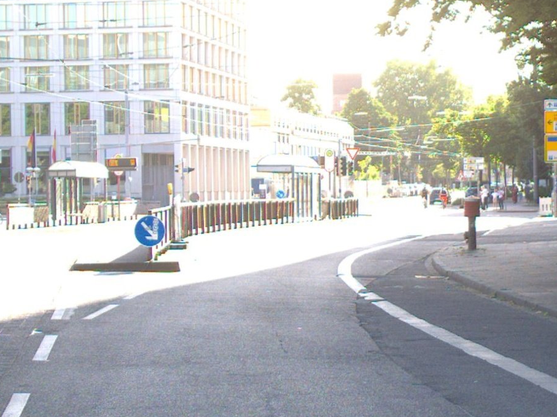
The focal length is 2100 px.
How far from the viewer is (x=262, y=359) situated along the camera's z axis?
18.9 m

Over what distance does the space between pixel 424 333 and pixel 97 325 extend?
3665 mm

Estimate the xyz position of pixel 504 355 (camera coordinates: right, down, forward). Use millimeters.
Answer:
(2111, 1362, 19617)

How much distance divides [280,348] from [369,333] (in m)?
2.81

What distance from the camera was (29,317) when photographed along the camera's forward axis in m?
24.6

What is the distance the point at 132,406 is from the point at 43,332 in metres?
7.56

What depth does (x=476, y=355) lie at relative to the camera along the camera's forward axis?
19.6m

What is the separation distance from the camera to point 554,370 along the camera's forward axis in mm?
17964

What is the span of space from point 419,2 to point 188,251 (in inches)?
273

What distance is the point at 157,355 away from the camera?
19058 mm

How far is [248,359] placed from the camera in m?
18.9

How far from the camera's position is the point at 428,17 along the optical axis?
4385 cm

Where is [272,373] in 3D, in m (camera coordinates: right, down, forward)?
(-0.05, 1.36, 17.46)

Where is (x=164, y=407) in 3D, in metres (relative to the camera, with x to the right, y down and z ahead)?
(-0.81, 1.40, 14.84)

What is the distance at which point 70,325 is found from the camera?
23.5 m

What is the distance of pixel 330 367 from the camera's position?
59.9 ft
